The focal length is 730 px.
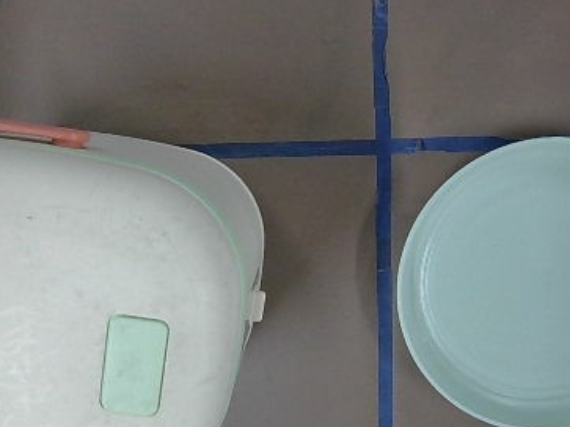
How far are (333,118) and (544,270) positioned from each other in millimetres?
174

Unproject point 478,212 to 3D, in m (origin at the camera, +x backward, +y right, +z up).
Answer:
(-0.469, 0.127, 0.001)

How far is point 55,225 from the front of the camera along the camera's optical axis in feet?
1.040

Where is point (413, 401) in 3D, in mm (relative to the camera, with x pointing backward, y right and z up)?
(-509, 91, -133)

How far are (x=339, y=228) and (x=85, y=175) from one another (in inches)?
8.30

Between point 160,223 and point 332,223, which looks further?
point 332,223

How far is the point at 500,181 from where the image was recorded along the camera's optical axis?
1.517 feet

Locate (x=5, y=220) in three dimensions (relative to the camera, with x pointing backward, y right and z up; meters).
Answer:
(-0.318, -0.118, -0.003)

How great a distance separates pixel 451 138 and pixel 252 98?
5.30 inches

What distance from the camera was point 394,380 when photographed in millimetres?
507

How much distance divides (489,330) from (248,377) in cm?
17.1

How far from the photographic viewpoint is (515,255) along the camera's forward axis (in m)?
0.474

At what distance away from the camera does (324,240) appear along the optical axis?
495mm

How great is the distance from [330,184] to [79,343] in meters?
0.217

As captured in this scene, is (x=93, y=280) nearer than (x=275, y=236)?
Yes

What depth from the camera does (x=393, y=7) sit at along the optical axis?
1.519ft

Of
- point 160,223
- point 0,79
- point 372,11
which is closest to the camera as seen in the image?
point 160,223

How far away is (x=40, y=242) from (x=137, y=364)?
0.219 ft

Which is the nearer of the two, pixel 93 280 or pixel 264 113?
pixel 93 280

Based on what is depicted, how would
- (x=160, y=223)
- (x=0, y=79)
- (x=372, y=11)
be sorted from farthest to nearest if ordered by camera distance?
(x=0, y=79) > (x=372, y=11) > (x=160, y=223)

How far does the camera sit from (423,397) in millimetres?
508

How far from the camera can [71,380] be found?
0.326 m

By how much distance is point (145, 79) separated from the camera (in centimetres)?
48.7
